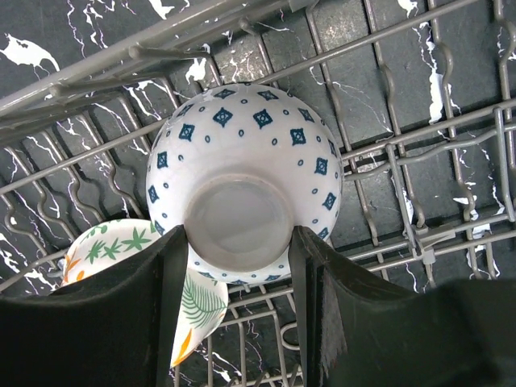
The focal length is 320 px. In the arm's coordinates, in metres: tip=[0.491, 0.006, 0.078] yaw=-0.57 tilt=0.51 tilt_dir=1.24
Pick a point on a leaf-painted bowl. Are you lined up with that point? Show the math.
Leaf-painted bowl: pixel (110, 242)
Where the gripper would land: (241, 232)
Gap right in the image ≈ -0.088 m
Gap up in the image ≈ -0.031 m
Image right, in the arm's axes = (cos(yaw), sin(yaw)) = (cos(-0.57), sin(-0.57)) = (0.842, -0.540)
Image up, in the arm's axes = (-sin(yaw), cos(yaw)) = (0.540, 0.842)
Move = gap right · image right + gap up · image up = -0.088 · (0.842, -0.540) + (-0.031) · (0.540, 0.842) = (-0.091, 0.021) m
Target = tip + move = (0.491, 0.006) + (-0.091, 0.021) = (0.400, 0.027) m
Length of the move = √((-0.091)² + 0.021²) = 0.093 m
Lined up (within 0.02 m)? 0.093 ≥ 0.02, so no
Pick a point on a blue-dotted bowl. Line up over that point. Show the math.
Blue-dotted bowl: pixel (246, 165)
Where the gripper would land: (241, 232)
Gap right in the image ≈ 0.003 m
Gap up in the image ≈ 0.035 m
Image right, in the arm's axes = (cos(yaw), sin(yaw)) = (cos(-0.57), sin(-0.57)) = (0.842, -0.540)
Image up, in the arm's axes = (-sin(yaw), cos(yaw)) = (0.540, 0.842)
Move = gap right · image right + gap up · image up = 0.003 · (0.842, -0.540) + 0.035 · (0.540, 0.842) = (0.021, 0.028) m
Target = tip + move = (0.491, 0.006) + (0.021, 0.028) = (0.512, 0.034) m
Length of the move = √(0.021² + 0.028²) = 0.035 m
Lined up before moving (within 0.02 m)? 0.035 ≥ 0.02, so no
